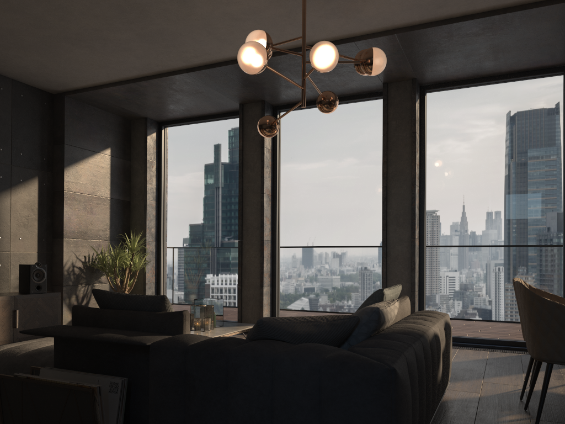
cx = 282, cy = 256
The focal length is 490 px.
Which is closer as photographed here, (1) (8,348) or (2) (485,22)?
(1) (8,348)

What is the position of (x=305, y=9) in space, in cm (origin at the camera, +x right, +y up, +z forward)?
(17, 178, 351)

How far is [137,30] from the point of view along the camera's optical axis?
4484mm

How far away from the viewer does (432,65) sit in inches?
202

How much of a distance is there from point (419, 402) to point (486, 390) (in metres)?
1.71

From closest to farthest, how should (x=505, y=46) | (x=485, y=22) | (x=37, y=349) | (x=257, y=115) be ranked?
(x=37, y=349) → (x=485, y=22) → (x=505, y=46) → (x=257, y=115)

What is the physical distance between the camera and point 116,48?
487 centimetres

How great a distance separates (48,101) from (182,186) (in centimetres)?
203

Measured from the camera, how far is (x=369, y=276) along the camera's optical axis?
599 centimetres

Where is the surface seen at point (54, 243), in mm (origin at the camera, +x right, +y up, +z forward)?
(-2904, 165, 6216)

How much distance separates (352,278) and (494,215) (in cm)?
178

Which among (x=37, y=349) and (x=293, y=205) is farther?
(x=293, y=205)

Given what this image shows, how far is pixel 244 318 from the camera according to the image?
21.0 feet

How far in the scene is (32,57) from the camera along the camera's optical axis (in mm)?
5117

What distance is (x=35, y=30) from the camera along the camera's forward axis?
451 cm

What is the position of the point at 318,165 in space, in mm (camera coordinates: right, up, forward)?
(459, 1171, 6285)

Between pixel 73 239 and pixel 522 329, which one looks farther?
pixel 73 239

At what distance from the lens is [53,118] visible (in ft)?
20.5

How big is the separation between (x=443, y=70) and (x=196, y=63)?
8.75ft

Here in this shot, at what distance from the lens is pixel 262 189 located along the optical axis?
6.29 meters

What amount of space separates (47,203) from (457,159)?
502 centimetres

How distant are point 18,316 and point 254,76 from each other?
3.67 m

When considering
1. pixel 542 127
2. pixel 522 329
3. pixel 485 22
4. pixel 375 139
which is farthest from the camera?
pixel 375 139
